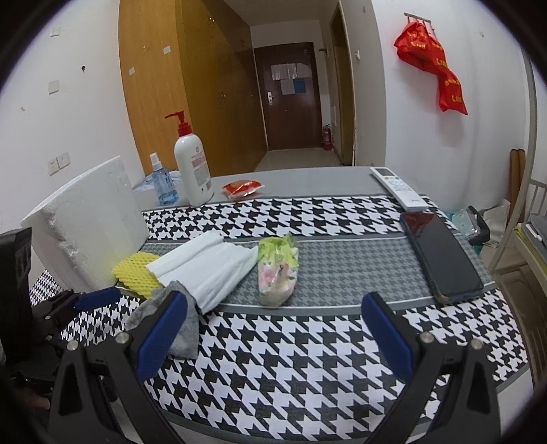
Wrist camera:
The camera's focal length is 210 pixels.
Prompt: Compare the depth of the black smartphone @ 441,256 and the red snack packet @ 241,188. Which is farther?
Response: The red snack packet

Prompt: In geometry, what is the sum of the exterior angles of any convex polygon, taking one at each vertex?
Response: The exterior angles of any convex polygon sum to 360 degrees.

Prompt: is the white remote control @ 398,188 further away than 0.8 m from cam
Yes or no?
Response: No

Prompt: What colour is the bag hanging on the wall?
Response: Red

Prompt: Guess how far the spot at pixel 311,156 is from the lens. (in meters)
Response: 3.180 m

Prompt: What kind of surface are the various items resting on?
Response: A patterned tabletop

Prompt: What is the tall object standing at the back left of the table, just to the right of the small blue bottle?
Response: It is a white bottle with a red pump top.

